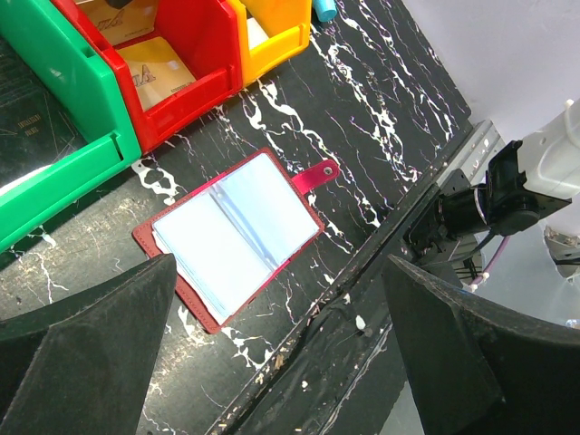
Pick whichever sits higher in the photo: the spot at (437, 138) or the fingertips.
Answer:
In the photo, the spot at (437, 138) appears higher than the fingertips.
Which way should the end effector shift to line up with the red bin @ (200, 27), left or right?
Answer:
The red bin @ (200, 27)? left.
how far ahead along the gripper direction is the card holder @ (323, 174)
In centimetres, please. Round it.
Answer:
Roughly 21 centimetres.
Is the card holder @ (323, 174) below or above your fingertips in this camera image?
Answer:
The card holder @ (323, 174) appears above the fingertips in the camera image.
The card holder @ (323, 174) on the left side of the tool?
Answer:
No.
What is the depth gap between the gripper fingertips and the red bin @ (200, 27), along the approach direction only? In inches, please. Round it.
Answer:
Approximately 9 inches.
